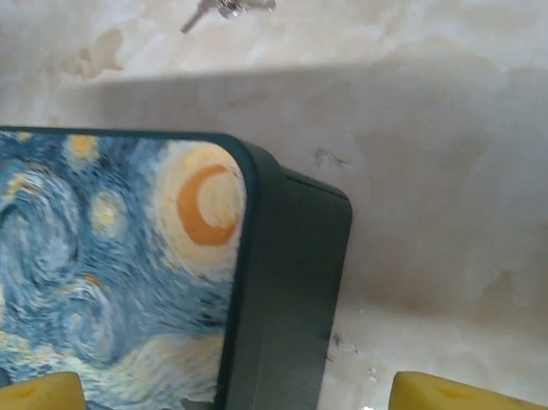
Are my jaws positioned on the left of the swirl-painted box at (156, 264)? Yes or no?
No.

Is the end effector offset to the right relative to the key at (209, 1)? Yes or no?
Yes.

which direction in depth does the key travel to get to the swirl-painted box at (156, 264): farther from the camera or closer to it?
Closer.

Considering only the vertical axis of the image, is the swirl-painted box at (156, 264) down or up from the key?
Down.

